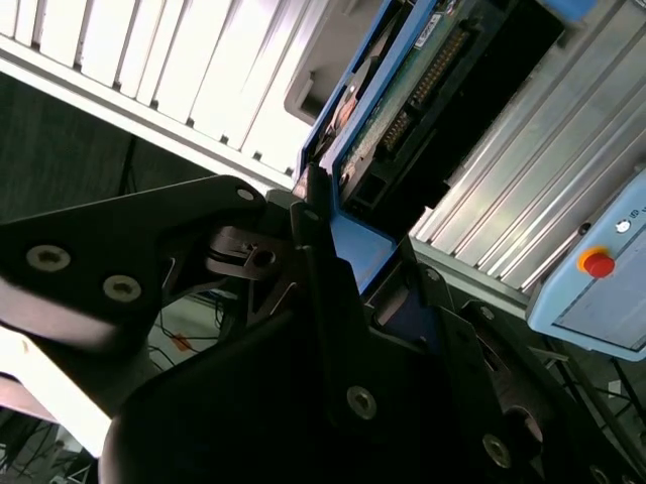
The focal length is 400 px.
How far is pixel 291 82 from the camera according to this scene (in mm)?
408

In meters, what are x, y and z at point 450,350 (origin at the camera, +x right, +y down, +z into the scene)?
(0.029, 0.025, 0.090)

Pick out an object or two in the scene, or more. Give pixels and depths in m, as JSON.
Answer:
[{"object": "pendant", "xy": [597, 272], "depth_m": 0.463}]

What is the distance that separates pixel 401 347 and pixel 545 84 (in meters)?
0.428

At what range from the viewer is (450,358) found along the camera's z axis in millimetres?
87

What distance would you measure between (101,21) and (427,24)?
0.376m

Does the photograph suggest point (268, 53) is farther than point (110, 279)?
Yes

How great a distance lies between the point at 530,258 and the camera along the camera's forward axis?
20.66 inches

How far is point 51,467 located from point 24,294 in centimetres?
243.4

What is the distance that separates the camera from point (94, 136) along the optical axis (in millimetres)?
1258

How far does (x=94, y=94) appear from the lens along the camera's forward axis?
415 mm

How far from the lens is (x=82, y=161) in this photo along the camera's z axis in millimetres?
1301

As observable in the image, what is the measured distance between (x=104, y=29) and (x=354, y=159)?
36.9cm

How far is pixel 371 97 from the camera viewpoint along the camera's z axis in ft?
0.488

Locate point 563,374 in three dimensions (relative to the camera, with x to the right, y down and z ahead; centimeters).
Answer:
(97.2, 54.3, 158.9)

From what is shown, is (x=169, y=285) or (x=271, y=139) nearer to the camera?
(x=169, y=285)

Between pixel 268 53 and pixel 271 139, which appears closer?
pixel 268 53

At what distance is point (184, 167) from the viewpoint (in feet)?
4.287
